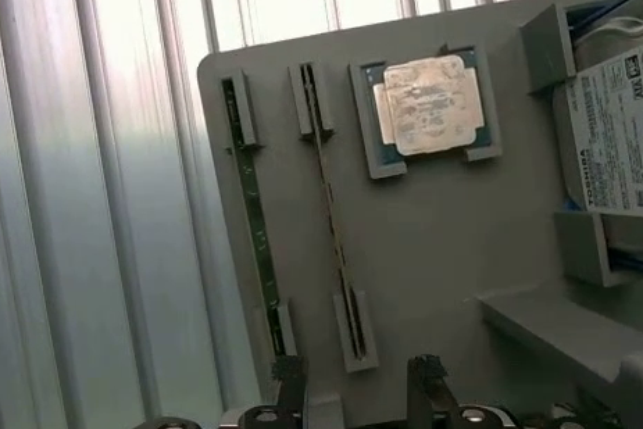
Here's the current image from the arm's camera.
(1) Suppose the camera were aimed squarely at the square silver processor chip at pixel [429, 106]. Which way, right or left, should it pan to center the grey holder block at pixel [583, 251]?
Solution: right
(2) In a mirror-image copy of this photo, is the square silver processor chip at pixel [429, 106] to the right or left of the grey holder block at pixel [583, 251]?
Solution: right
